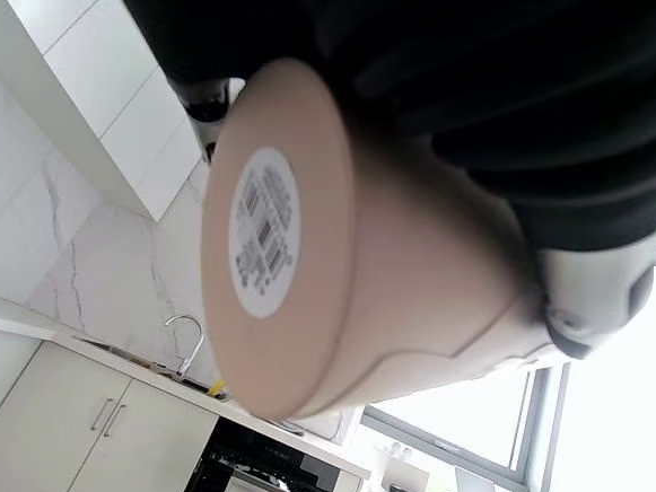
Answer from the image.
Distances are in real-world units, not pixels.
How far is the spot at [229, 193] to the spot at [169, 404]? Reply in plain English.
A string stretched from the spot at [229, 193] to the spot at [169, 404] would measure 167.5 cm.
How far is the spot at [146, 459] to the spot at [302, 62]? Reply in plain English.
A string stretched from the spot at [146, 459] to the spot at [302, 62] would measure 175.6 cm.
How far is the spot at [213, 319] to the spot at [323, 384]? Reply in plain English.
A string stretched from the spot at [213, 319] to the spot at [323, 384] would measure 5.0 cm.
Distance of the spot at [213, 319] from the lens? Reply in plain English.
The distance from the camera to the spot at [213, 319] is 10.6 cm.
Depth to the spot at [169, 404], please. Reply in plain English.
The scene depth at the spot at [169, 404] is 148.2 cm.
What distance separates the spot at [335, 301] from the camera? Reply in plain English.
Relative to the camera, the spot at [335, 301] sits at a depth of 6.5 cm.
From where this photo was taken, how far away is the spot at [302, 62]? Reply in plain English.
The distance between the camera and the spot at [302, 62] comes out to 7.5 cm.
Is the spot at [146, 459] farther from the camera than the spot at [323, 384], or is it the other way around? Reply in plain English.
Between the spot at [323, 384] and the spot at [146, 459], the one that lies farther from the camera is the spot at [146, 459].
